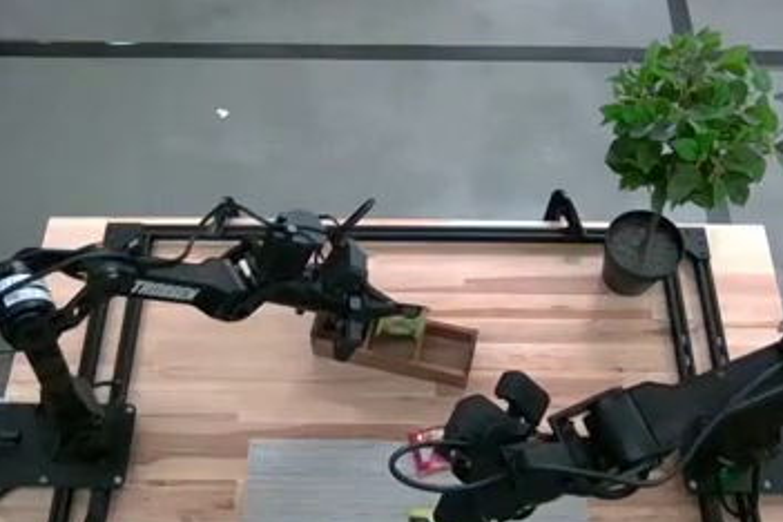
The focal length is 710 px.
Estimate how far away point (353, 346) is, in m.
0.919
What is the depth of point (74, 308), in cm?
71.0
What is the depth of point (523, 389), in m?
0.756
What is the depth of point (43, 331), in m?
0.706
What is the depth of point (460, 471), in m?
0.738
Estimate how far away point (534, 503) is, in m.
0.597
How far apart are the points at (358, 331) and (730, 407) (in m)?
0.460
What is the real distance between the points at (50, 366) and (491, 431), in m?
0.495
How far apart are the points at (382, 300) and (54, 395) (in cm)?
43.6
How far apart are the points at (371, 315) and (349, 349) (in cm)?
9.2
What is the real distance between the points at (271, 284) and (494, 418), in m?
0.342
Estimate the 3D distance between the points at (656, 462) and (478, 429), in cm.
16.6
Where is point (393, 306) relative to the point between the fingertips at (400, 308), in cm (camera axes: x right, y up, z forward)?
-1.0, 0.2, -1.5
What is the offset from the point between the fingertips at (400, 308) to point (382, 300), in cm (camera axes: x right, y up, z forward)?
-2.5, 1.2, -1.5
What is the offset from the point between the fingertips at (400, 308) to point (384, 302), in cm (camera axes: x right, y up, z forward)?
-2.2, 0.8, -2.1
